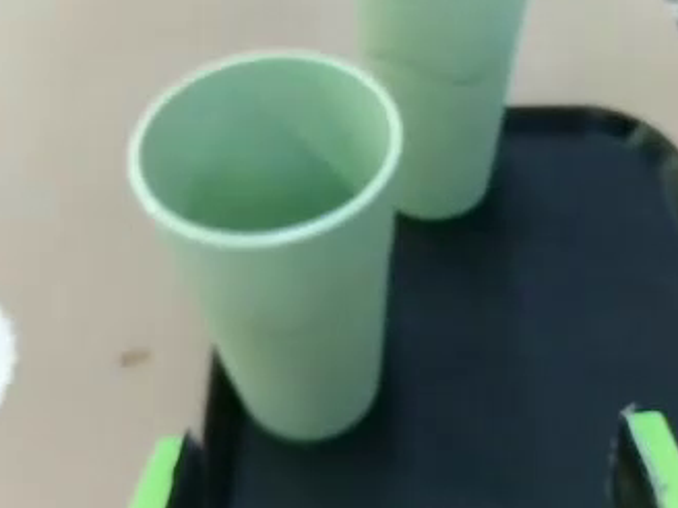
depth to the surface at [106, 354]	37.9 centimeters
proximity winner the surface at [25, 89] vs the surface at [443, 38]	the surface at [443, 38]
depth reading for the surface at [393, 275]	39.8 centimeters
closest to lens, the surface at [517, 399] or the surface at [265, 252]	the surface at [265, 252]
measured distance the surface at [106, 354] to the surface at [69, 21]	32.0 centimeters
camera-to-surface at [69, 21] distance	56.8 centimeters
